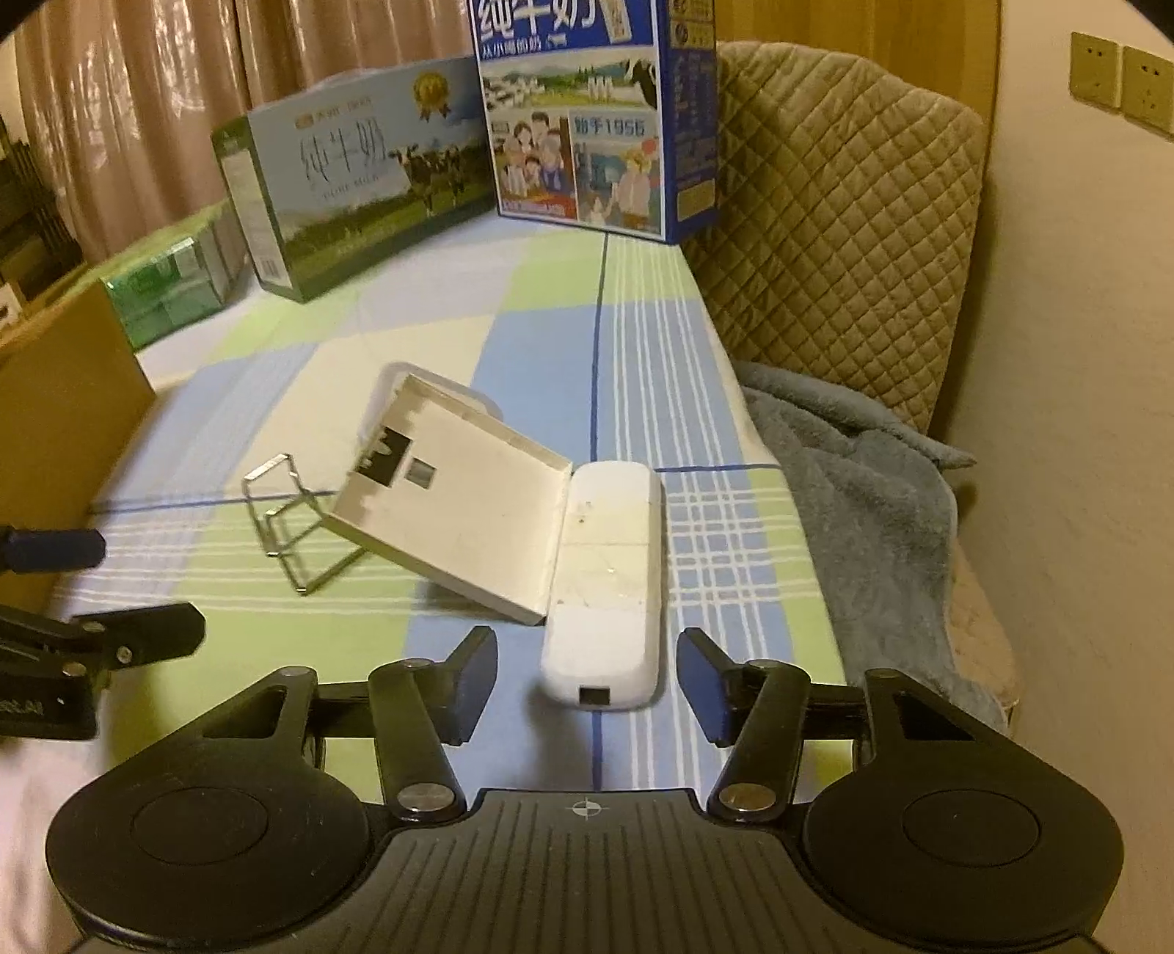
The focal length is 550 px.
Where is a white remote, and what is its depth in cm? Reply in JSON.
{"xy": [601, 650], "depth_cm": 18.3}
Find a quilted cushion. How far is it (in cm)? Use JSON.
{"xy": [833, 260], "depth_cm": 54.6}
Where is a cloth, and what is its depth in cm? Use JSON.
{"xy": [874, 501], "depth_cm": 52.8}
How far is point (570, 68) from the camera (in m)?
0.373
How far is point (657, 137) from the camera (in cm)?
38.2
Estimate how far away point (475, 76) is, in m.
0.458
